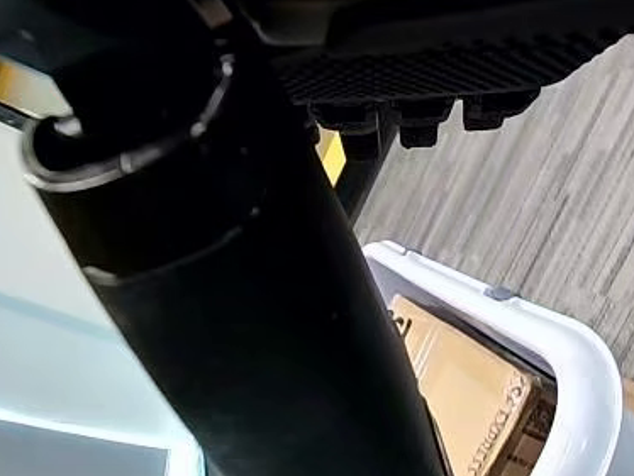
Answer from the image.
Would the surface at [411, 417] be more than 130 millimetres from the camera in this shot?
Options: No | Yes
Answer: No
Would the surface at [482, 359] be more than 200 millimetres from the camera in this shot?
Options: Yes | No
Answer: Yes
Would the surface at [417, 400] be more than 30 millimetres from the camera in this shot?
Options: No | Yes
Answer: Yes
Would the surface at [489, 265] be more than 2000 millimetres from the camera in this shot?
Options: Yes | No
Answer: No
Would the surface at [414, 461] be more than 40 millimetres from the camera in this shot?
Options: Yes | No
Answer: Yes
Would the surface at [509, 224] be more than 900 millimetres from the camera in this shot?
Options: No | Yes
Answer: Yes
